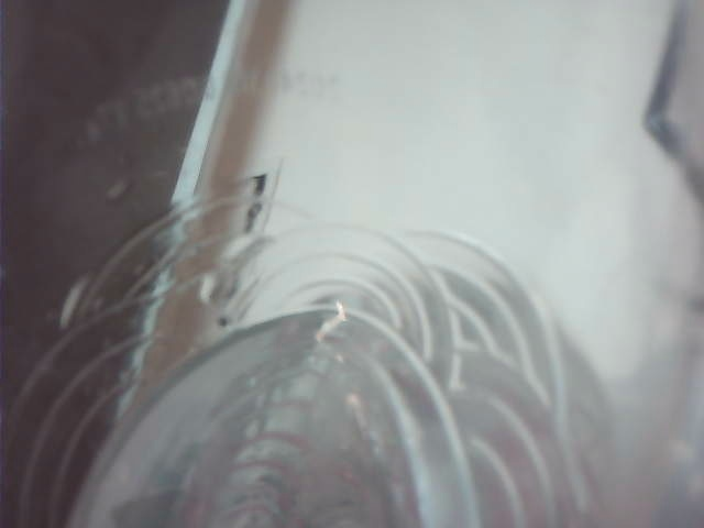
- viewer distance to the spot at (488,19): 253 mm
